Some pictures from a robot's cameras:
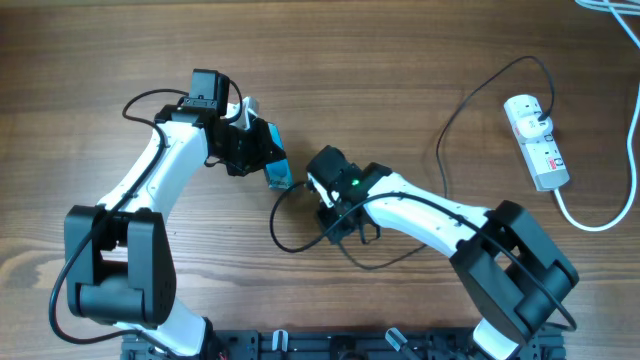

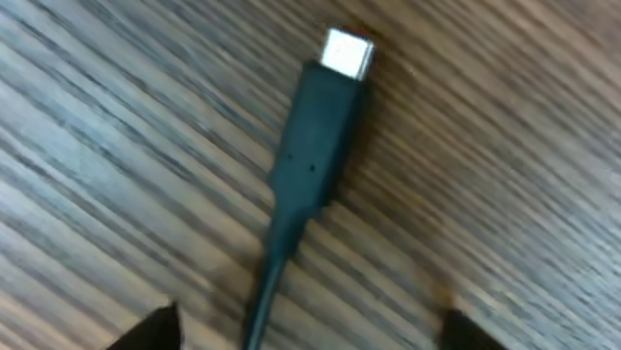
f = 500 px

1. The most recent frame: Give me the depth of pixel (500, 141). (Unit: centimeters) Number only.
8.4
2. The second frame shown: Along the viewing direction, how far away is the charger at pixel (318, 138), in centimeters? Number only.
8.3
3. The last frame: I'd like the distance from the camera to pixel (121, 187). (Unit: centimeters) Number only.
10.0
